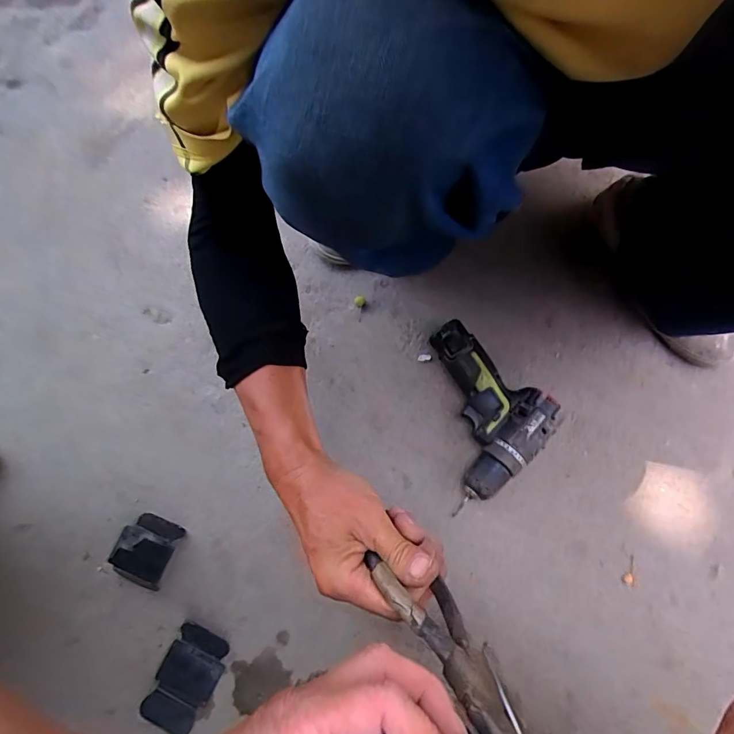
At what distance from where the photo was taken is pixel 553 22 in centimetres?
23.2

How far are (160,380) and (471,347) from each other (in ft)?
1.270

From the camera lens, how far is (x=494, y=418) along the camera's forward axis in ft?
1.669

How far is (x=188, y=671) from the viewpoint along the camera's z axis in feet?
1.489

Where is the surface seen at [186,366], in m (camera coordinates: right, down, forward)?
(-0.233, 0.000, 0.571)

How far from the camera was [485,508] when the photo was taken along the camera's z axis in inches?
20.24

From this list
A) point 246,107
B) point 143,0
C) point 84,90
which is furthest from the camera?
point 84,90

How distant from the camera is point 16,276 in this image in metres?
0.611

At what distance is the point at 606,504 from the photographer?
1.712ft

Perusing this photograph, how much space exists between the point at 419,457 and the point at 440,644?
0.914ft

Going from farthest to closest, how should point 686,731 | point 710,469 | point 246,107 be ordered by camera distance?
point 710,469 > point 686,731 > point 246,107

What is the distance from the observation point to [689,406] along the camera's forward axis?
1.829 feet

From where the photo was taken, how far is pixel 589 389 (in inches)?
22.10

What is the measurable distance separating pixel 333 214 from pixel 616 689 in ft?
1.798

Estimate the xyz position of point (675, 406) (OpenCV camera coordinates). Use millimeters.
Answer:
(388, 50, 558)

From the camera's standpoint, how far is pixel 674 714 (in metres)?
0.453

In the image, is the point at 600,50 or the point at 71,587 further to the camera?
the point at 71,587

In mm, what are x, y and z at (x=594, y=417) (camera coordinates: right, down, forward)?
(283, 63, 550)

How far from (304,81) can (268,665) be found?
0.518 metres

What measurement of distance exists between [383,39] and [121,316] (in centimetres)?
51.7

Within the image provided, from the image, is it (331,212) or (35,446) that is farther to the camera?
(35,446)

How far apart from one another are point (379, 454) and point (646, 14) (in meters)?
0.434

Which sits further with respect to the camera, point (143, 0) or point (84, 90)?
point (84, 90)
